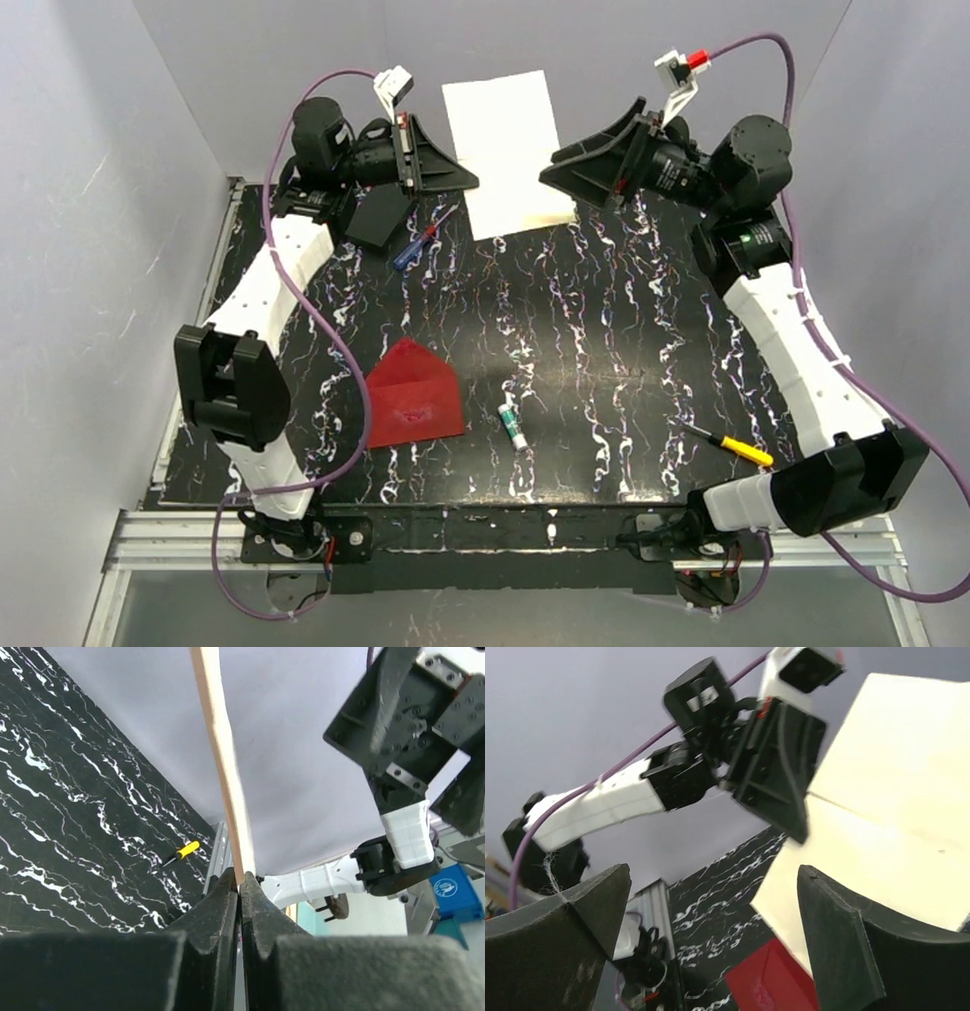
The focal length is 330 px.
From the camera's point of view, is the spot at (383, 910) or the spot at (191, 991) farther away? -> The spot at (383, 910) sits farther back.
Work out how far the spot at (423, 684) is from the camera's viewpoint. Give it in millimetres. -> 262 mm, roughly.
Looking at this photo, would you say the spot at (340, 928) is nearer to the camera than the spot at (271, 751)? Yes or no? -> No.
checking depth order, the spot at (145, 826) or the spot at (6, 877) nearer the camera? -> It's the spot at (6, 877).
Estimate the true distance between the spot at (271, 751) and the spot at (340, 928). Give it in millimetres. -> My estimate is 2214 mm.
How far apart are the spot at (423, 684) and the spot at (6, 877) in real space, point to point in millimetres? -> Best guess: 506 mm.
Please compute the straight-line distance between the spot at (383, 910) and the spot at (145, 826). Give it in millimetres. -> ~2411 mm
